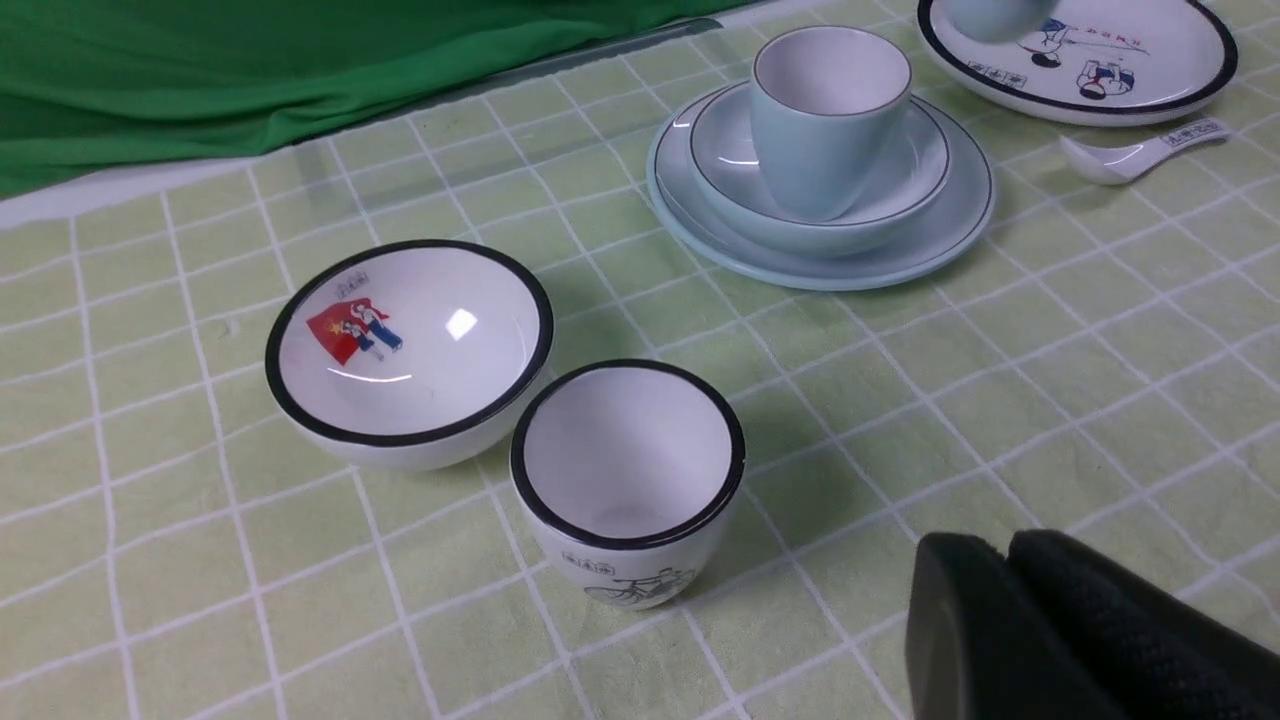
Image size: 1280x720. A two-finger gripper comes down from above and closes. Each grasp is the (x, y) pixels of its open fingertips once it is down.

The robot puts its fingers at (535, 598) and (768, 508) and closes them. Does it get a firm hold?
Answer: Yes

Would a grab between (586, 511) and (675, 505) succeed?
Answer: No

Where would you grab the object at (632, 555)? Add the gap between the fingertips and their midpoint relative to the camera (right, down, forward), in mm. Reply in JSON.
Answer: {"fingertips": [[503, 513], [758, 503]], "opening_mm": 90, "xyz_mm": [-4, 49, 319]}

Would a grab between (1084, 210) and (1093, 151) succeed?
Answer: Yes

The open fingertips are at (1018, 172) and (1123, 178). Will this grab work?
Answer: No

